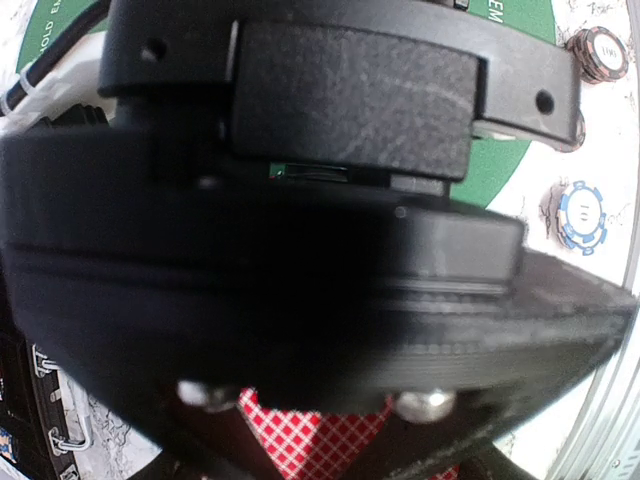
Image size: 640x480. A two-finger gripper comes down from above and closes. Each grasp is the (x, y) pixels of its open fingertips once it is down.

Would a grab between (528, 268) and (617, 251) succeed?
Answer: No

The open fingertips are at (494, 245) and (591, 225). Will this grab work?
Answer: No

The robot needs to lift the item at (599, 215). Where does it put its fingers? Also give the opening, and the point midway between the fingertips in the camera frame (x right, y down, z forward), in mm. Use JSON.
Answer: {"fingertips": [[571, 269], [574, 166]], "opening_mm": 68, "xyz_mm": [163, -19, 180]}

